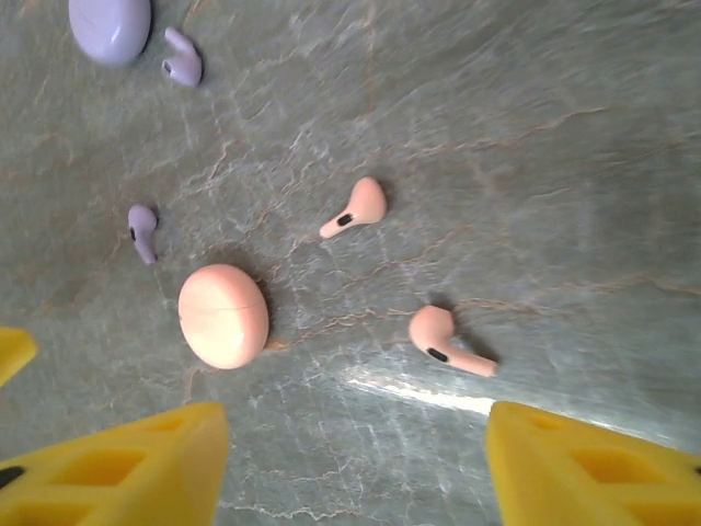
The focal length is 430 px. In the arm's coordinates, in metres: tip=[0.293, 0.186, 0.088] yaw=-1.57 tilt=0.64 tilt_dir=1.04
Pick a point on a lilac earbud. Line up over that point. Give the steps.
Lilac earbud: at (183, 66)
Going straight down, the gripper lands at: (459, 337)
Error right in the picture: about -0.127 m
Error up in the picture: about 0.107 m
Picture right, in the arm's axes = (cos(yaw), sin(yaw)) = (cos(-1.57), sin(-1.57)) = (0.001, -1.000)
Picture up, in the arm's axes = (-sin(yaw), cos(yaw)) = (1.000, 0.001)
Move = error right * picture right + error up * picture up = -0.127 * (0.001, -1.000) + 0.107 * (1.000, 0.001) = (0.107, 0.127) m
New position = tip + move = (0.293, 0.186) + (0.107, 0.127) = (0.400, 0.313) m
Length of the move = sqrt(0.107^2 + 0.127^2) = 0.166 m
Lined up to begin with (within 0.02 m)? 0.166 >= 0.02, so no
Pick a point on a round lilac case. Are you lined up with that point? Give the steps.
Round lilac case: at (111, 30)
Going straight down, the gripper lands at: (459, 337)
Error right in the picture: about -0.169 m
Error up in the picture: about 0.129 m
Picture right, in the arm's axes = (cos(yaw), sin(yaw)) = (cos(-1.57), sin(-1.57)) = (0.001, -1.000)
Picture up, in the arm's axes = (-sin(yaw), cos(yaw)) = (1.000, 0.001)
Move = error right * picture right + error up * picture up = -0.169 * (0.001, -1.000) + 0.129 * (1.000, 0.001) = (0.129, 0.169) m
New position = tip + move = (0.293, 0.186) + (0.129, 0.169) = (0.422, 0.355) m
Length of the move = sqrt(0.129^2 + 0.169^2) = 0.213 m
Lined up (within 0.02 m)? 0.213 >= 0.02, so no
